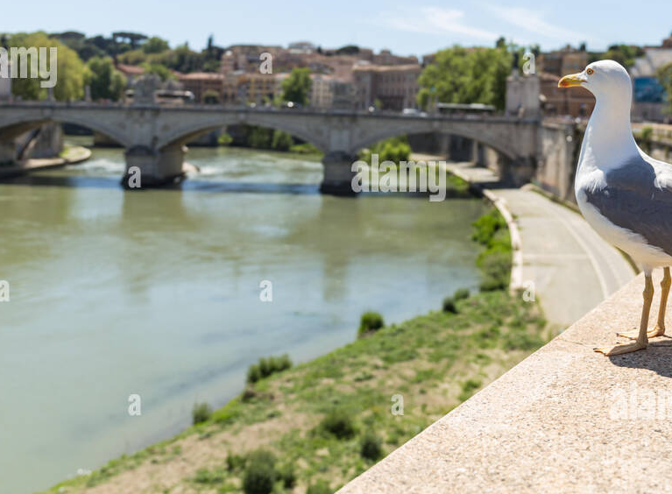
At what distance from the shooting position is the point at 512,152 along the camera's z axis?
160 ft

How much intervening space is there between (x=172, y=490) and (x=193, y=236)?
72.9 ft

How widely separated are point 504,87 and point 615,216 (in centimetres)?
5829

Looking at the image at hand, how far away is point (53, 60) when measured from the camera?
62.0 meters

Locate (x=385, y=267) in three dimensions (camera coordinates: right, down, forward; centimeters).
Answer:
(156, 63, 2690)

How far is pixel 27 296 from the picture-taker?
70.1 feet

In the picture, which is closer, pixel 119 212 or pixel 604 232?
pixel 604 232

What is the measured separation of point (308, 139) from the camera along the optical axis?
51.5m

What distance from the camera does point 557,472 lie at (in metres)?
2.28

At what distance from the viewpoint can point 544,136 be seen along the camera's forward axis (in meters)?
46.9

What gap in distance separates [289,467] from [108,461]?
2573 mm

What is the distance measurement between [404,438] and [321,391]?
2.25m

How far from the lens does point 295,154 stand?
77422mm

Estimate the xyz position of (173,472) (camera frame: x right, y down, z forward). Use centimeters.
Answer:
(-191, 267, 1052)

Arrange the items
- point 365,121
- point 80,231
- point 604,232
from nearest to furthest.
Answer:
point 604,232 → point 80,231 → point 365,121

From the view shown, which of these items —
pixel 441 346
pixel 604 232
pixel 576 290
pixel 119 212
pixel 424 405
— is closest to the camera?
pixel 604 232

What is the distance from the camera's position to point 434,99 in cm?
7346

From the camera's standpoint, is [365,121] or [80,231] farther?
[365,121]

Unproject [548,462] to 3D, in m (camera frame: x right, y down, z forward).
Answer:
(0.58, 0.58, 2.34)

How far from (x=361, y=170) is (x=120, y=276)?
32989 mm

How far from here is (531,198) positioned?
1628 inches

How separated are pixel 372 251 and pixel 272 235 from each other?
4.56 m

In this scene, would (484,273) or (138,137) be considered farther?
(138,137)
